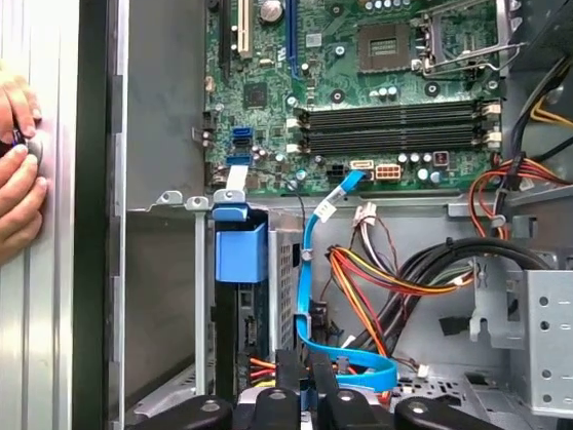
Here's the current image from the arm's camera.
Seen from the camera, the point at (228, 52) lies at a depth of 359 millimeters.
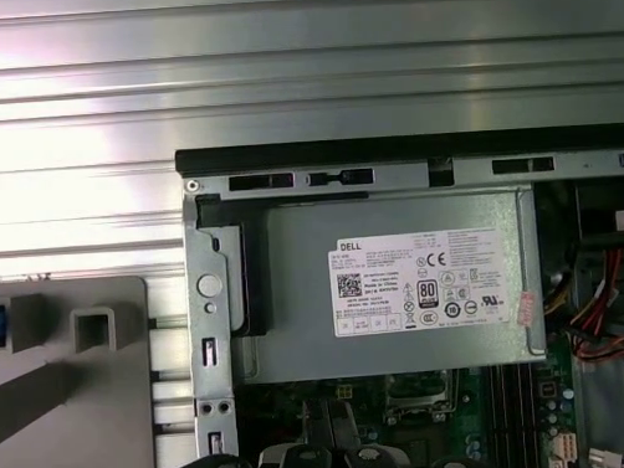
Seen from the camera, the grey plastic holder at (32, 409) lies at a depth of 308 millimeters.
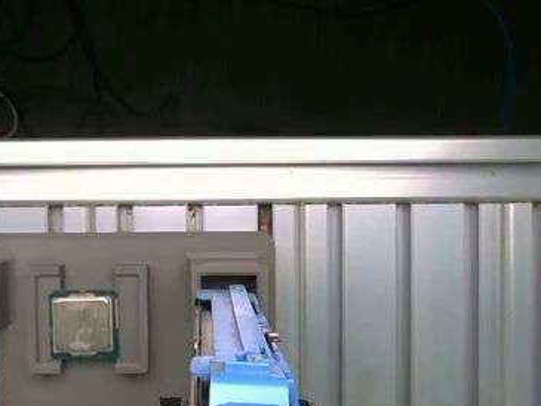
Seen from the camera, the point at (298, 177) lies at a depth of 341 millimeters.
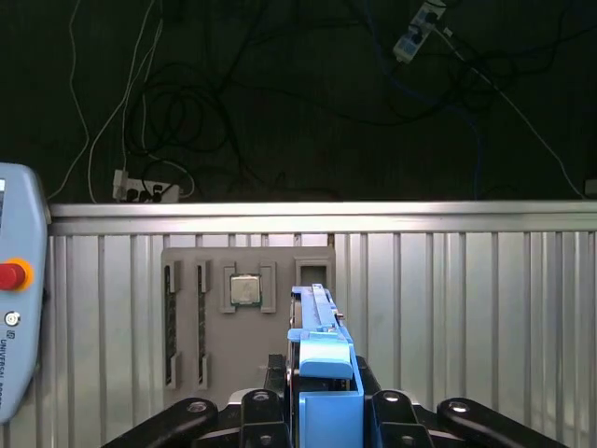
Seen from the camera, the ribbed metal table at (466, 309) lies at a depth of 448 millimeters.
